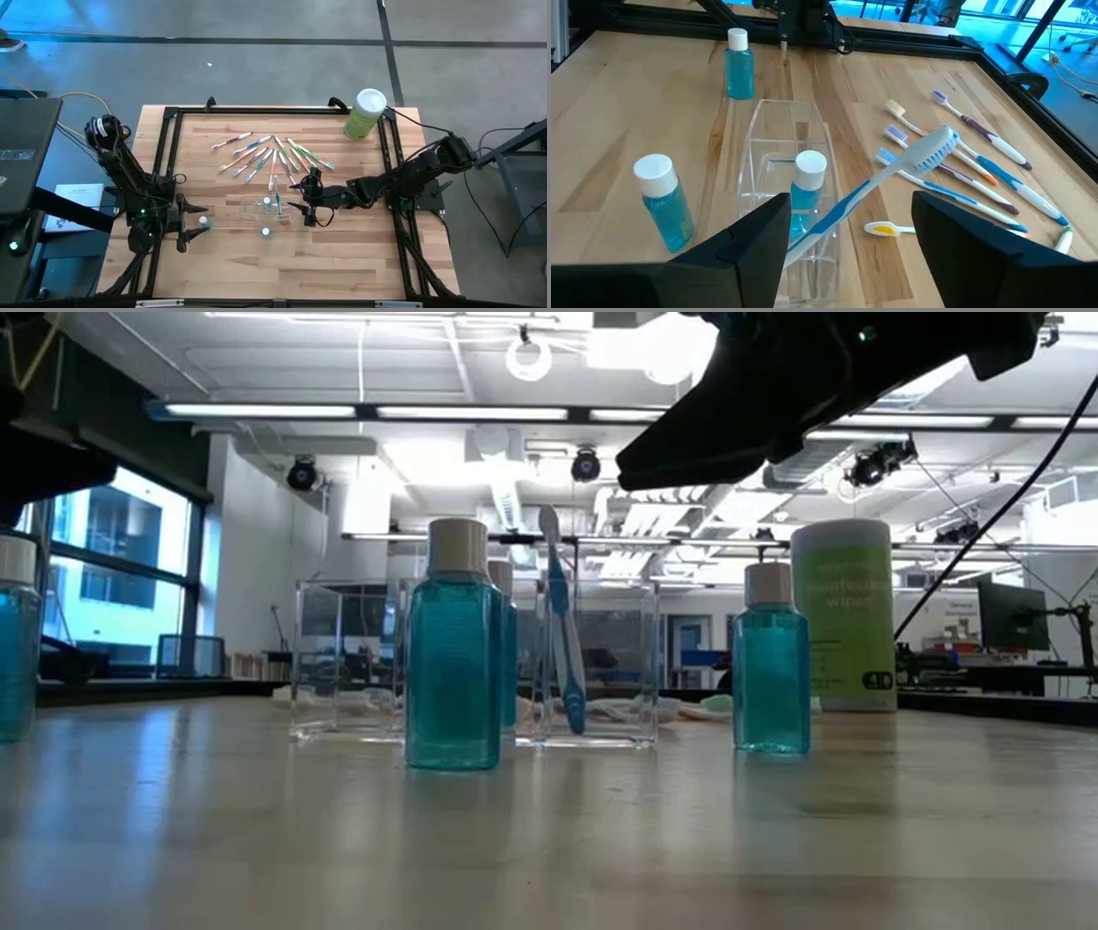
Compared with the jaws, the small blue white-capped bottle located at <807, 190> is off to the left.
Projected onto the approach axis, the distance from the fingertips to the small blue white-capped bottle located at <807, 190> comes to 0.083 m.
